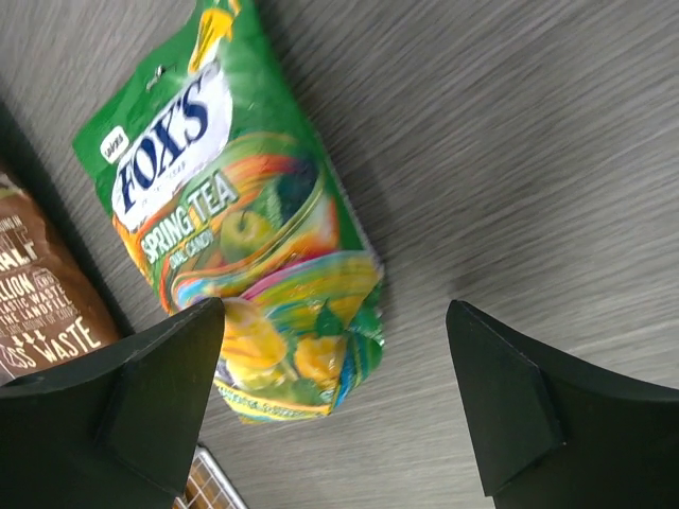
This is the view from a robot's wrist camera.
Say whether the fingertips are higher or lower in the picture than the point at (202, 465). Higher.
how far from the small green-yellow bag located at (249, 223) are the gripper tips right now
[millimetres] About 42 mm.
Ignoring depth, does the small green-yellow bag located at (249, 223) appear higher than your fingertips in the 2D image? Yes.
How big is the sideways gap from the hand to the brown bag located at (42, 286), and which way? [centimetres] Left by 15.5 cm.
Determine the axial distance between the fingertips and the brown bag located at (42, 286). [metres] About 0.043 m.
